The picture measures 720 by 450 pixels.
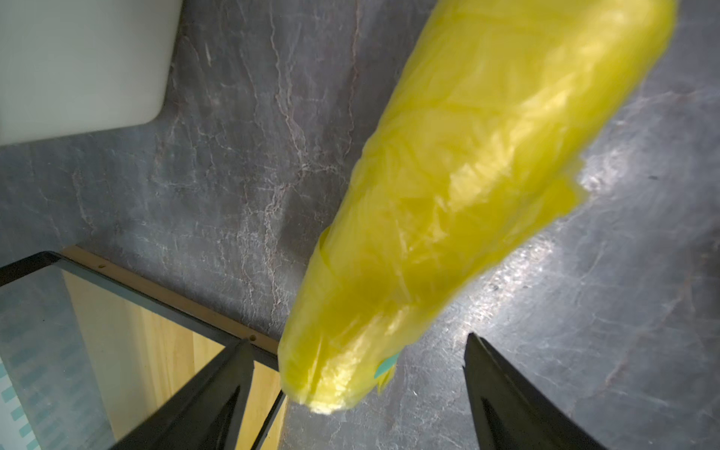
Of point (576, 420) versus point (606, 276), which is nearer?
point (606, 276)

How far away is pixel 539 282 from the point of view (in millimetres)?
113

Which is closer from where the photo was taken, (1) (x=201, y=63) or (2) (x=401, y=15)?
(2) (x=401, y=15)

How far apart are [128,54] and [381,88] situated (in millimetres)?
99

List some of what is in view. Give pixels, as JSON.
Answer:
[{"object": "yellow roll", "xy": [449, 195]}]

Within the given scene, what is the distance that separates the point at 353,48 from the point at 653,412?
209 millimetres

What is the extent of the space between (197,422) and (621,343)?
167mm

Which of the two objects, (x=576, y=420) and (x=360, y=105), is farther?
(x=576, y=420)

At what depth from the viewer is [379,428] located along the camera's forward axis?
0.18 meters

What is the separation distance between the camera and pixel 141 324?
20.3 cm

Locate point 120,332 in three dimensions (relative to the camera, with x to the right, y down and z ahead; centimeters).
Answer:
(-20.2, 9.2, 21.7)

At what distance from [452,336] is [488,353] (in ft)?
0.20

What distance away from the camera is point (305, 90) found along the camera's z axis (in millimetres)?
111

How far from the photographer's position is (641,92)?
0.273 feet

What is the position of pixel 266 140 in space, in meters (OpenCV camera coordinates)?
(-0.043, -0.036, 0.125)

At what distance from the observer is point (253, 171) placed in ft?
0.44

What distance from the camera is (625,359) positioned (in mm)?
115

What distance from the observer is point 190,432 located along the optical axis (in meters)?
0.06
